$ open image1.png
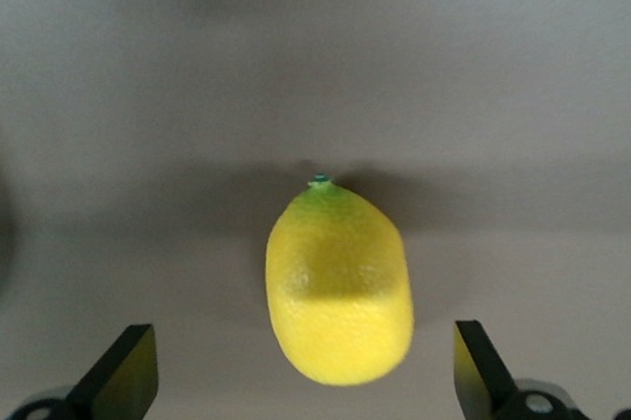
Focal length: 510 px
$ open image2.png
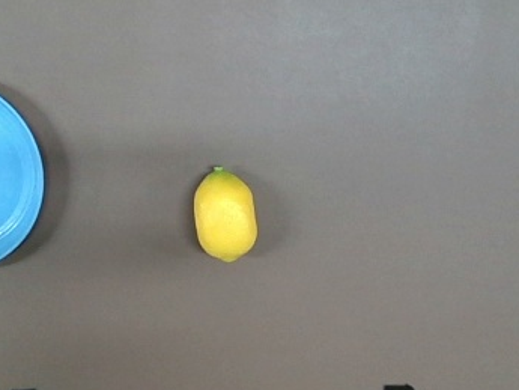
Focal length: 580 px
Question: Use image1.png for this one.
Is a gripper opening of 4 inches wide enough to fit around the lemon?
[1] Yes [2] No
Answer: 1

